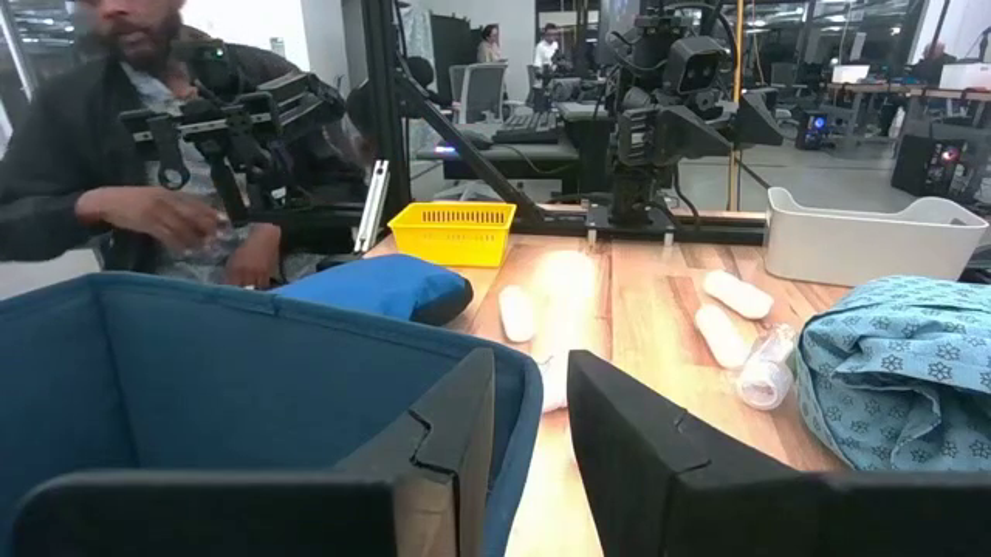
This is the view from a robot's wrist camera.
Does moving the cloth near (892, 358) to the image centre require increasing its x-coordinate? no
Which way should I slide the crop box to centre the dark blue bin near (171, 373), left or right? left
